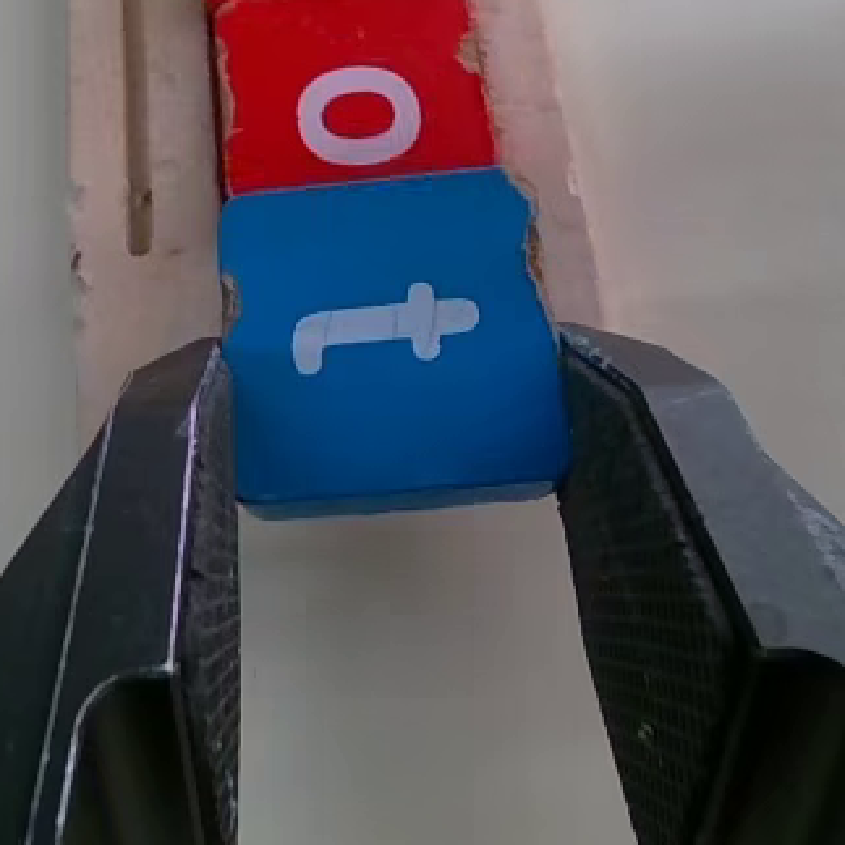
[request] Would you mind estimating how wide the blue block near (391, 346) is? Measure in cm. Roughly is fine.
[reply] 3 centimetres.
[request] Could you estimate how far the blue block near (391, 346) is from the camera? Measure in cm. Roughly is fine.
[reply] 9 centimetres.
